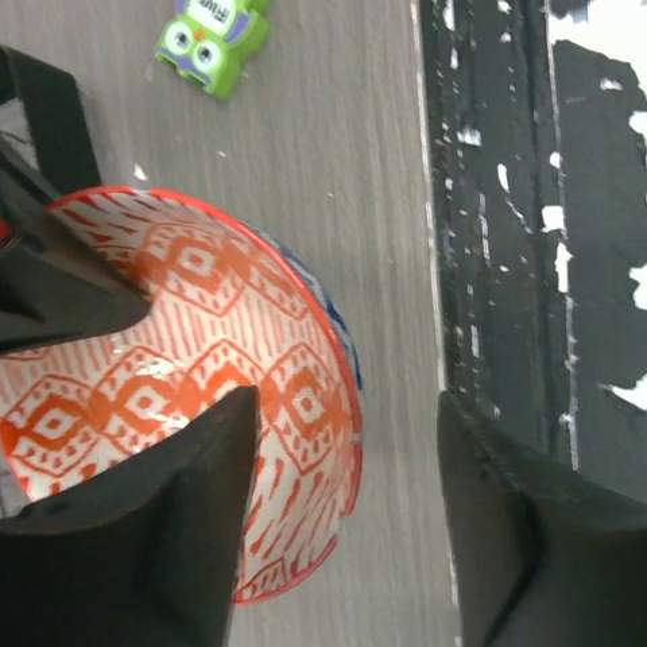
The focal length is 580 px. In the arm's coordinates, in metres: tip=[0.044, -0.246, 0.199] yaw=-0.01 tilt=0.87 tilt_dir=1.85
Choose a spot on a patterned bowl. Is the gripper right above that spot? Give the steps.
Patterned bowl: pixel (88, 398)
Spot straight below the gripper: (367, 386)
Gap right in the picture ~ -0.094 m
Gap up in the picture ~ -0.008 m
Picture right, in the arm's axes = (cos(yaw), sin(yaw)) = (cos(-0.01), sin(-0.01)) = (1.000, -0.010)
Picture up, in the arm's axes = (-sin(yaw), cos(yaw)) = (0.010, 1.000)
Move = gap right * picture right + gap up * picture up = -0.094 * (1.000, -0.010) + (-0.008) * (0.010, 1.000) = (-0.094, -0.007) m
Goal = tip + move = (0.044, -0.246) + (-0.094, -0.007) = (-0.050, -0.253) m
Length of the move = sqrt((-0.094)**2 + (-0.007)**2) = 0.094 m
Lined up (within 0.02 m)? 0.094 >= 0.02, so no
